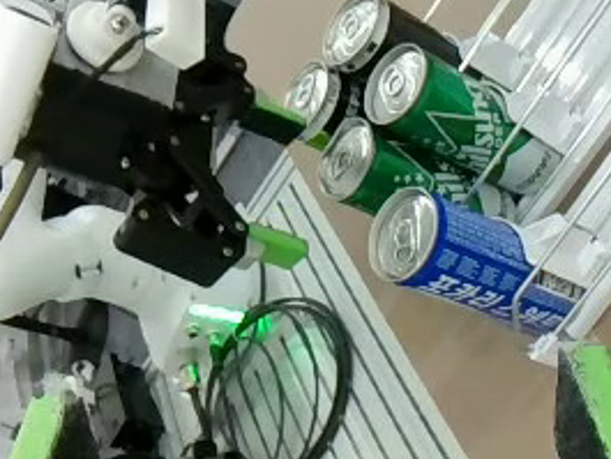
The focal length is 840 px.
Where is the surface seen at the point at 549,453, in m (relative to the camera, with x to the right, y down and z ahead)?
(0.147, 0.139, 0.486)

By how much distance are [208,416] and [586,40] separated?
27.02 inches

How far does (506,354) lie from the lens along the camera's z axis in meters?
0.539

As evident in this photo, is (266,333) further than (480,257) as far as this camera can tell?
Yes

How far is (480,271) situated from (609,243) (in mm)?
105

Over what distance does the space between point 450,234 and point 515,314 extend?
0.254 ft

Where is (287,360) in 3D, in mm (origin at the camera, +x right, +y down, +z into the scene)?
(-23, 154, 972)

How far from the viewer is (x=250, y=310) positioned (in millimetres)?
1040

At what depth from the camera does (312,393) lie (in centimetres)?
92.3

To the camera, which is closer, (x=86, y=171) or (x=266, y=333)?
(x=86, y=171)

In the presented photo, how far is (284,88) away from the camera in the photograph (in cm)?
89.5

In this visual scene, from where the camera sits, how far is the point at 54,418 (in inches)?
5.12

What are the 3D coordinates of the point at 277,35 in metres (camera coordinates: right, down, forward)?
(-0.034, -0.222, 0.948)

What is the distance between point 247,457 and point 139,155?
0.633 m

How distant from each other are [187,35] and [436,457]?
52.3cm

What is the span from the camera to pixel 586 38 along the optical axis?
0.548 metres

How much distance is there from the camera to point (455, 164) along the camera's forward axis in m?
0.505

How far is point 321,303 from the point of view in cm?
96.3

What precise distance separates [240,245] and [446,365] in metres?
0.209

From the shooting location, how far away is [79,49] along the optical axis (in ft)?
1.241
